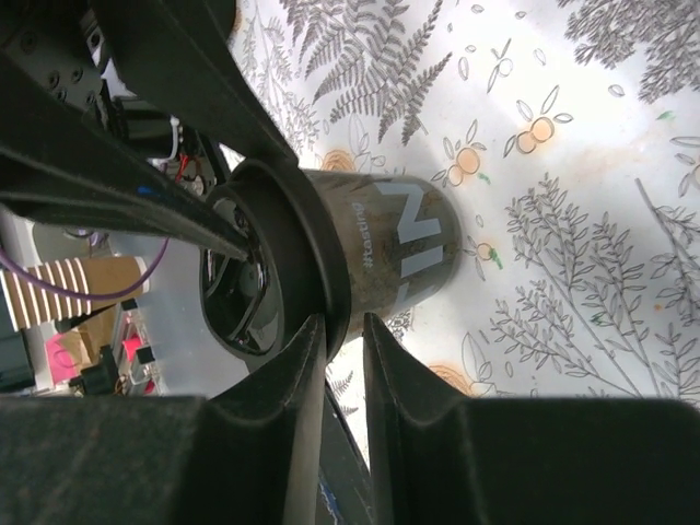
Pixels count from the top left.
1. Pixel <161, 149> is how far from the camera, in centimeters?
about 43.1cm
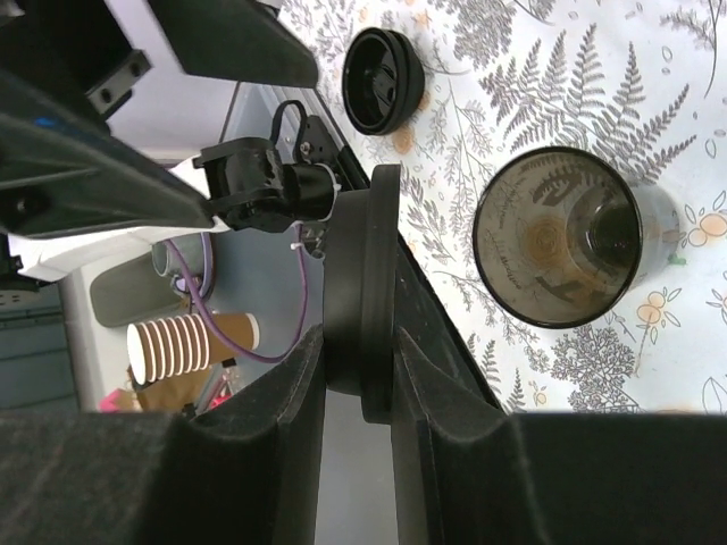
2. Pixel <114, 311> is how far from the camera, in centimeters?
about 220.5cm
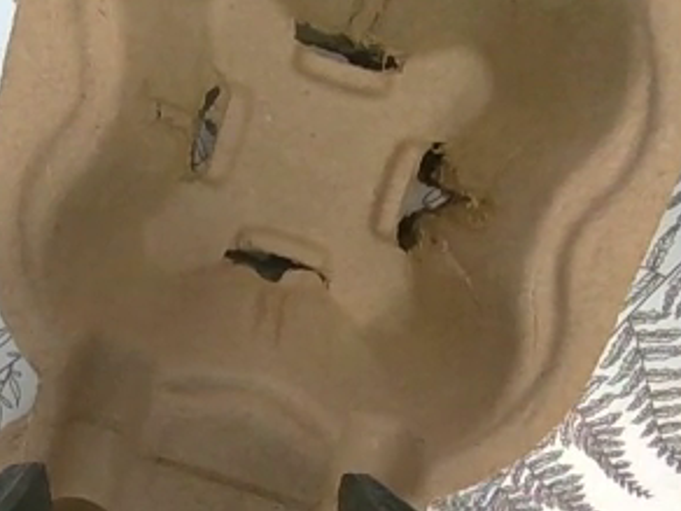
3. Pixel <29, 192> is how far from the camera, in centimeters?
about 14.4cm
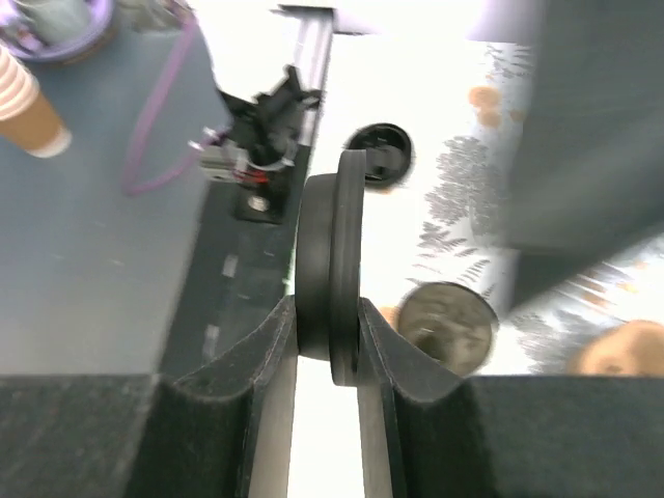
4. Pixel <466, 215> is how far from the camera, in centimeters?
about 50.6cm
